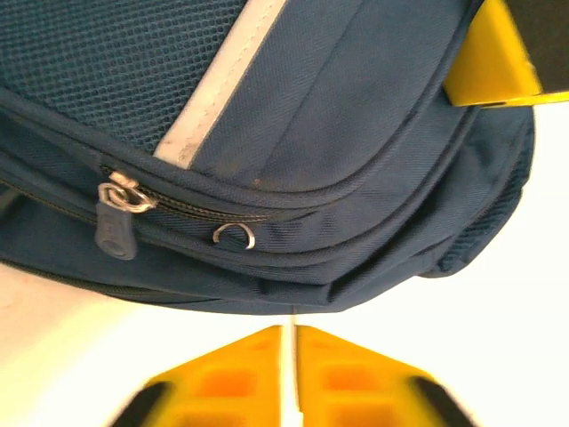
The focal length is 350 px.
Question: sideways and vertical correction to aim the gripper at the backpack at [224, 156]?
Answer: 20 millimeters to the left / 42 millimeters up

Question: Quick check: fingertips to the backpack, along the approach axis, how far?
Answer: Approximately 29 millimeters

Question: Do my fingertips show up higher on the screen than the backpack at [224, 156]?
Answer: No

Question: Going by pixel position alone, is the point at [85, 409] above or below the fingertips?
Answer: Below

